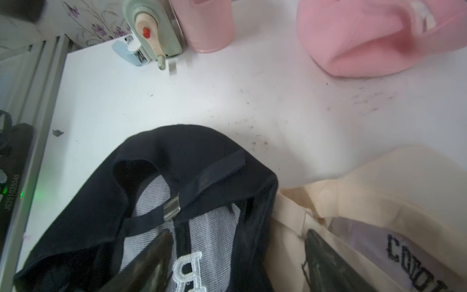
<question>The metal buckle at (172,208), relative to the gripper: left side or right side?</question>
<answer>Going by the photo, left.</answer>
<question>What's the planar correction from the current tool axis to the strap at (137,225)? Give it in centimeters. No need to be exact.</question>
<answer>It's 9 centimeters to the left and 4 centimeters down in the gripper's frame.</answer>
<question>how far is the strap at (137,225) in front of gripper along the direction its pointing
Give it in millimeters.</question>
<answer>Close to 40 millimeters.</answer>
